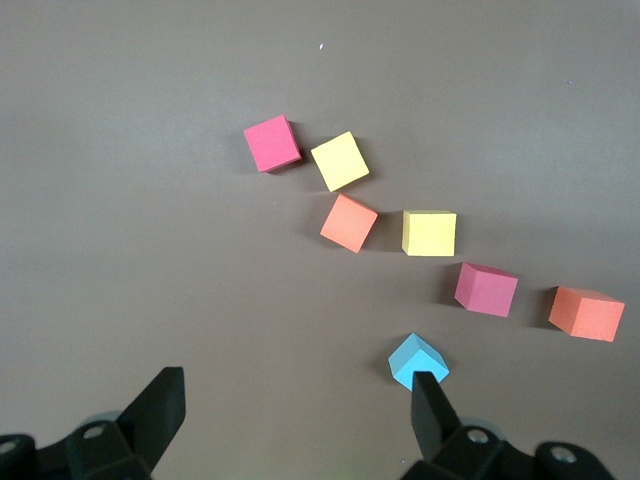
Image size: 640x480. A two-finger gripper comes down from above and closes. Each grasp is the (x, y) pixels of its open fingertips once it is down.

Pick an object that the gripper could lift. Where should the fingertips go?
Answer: [[323, 208], [372, 233]]

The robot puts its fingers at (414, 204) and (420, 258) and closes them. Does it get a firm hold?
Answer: Yes

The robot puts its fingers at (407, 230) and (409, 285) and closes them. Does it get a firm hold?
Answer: No

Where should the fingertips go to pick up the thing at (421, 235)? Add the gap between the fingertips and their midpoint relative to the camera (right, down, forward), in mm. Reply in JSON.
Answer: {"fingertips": [[425, 260], [433, 202]], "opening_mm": 87, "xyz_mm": [156, -19, 569]}

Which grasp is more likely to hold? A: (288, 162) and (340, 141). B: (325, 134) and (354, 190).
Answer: B

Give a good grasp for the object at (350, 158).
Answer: [[315, 175], [364, 149]]

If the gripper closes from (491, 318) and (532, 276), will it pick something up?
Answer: No

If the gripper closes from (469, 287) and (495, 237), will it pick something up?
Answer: No

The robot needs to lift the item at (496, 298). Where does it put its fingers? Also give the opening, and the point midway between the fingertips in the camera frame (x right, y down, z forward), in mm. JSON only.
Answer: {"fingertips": [[463, 309], [501, 265]], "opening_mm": 87, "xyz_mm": [240, 65, 582]}

